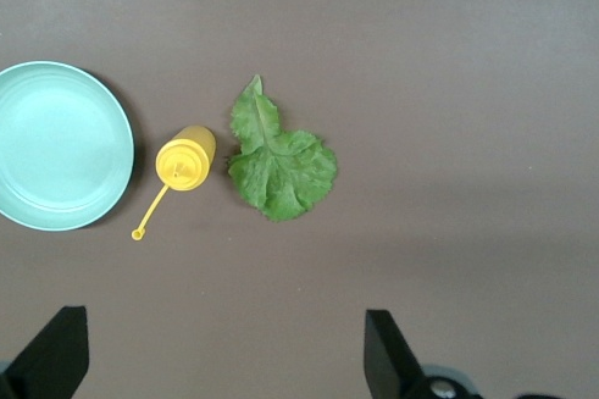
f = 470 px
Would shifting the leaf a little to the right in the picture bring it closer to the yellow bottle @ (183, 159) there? no
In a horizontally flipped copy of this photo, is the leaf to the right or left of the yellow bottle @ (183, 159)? left
